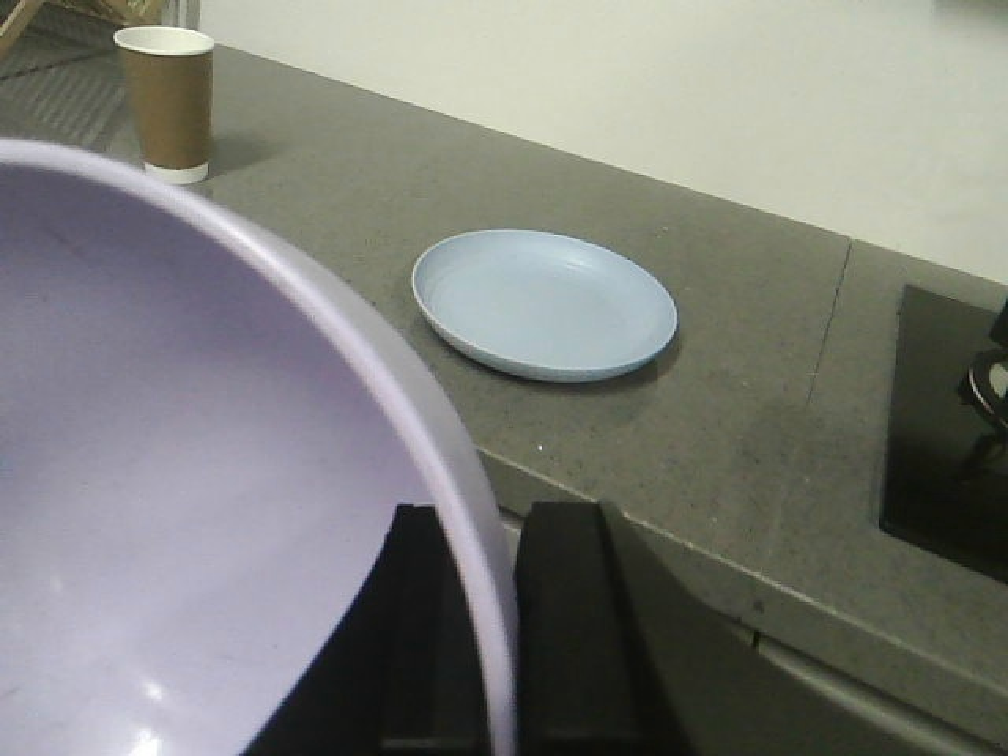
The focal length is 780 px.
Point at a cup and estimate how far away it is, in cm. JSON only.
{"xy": [166, 59], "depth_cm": 71.6}
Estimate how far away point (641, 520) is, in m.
0.49
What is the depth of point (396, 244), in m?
0.75
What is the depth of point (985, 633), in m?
0.45
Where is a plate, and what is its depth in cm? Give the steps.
Location: (541, 306)
Endpoints: (412, 282), (674, 330)
Size in the image = sqrt((674 - 412)**2 + (330 - 282)**2) = 266 px
True size ~ 21.7 cm
Depth = focal length * true size / size in the image = 780 * 21.7 / 266 = 63.6 cm
